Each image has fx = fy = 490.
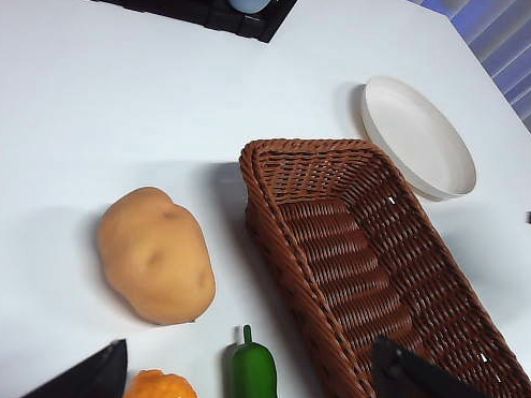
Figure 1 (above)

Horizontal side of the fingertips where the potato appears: left
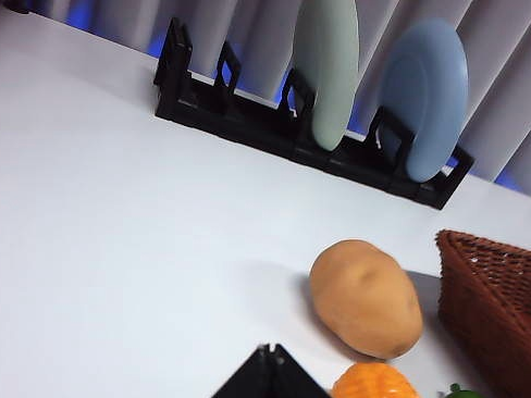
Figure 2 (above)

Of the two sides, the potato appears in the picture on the right.
